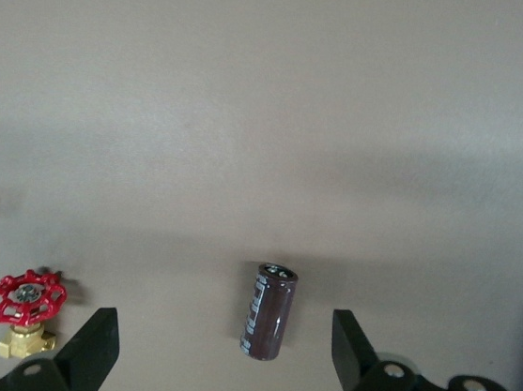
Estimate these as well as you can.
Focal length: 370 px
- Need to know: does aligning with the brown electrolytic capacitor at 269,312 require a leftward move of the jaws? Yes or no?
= no
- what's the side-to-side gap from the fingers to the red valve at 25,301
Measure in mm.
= left: 151
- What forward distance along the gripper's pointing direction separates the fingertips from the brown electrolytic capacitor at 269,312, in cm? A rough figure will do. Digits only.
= 8
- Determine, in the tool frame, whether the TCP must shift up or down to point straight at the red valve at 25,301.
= down
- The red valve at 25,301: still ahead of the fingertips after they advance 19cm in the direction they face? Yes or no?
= no
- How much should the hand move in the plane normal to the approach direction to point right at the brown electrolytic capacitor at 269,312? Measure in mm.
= right: 25, then down: 28
